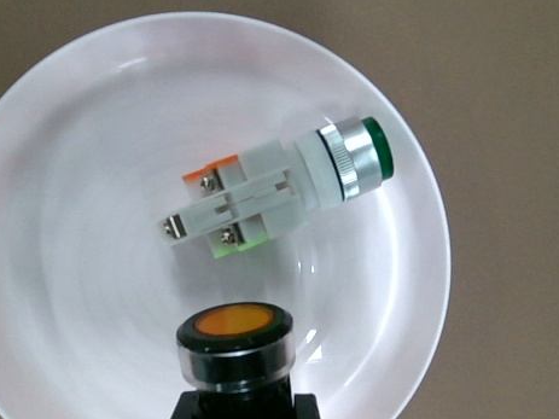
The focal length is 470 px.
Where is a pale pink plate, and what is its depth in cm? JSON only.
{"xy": [48, 260], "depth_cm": 18.3}
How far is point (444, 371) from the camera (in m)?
0.20
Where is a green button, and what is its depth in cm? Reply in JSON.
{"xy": [277, 187], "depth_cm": 15.0}
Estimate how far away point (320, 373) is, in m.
0.19
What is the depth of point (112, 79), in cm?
16.9
